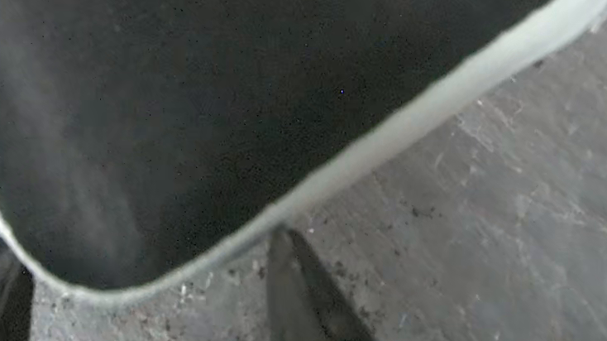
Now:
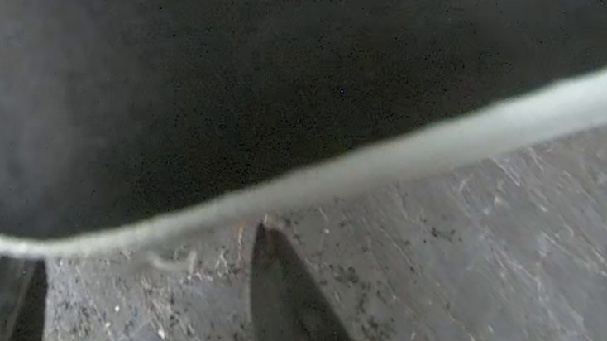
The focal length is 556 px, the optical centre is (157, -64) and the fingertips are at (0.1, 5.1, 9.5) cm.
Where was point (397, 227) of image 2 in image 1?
[378, 213]
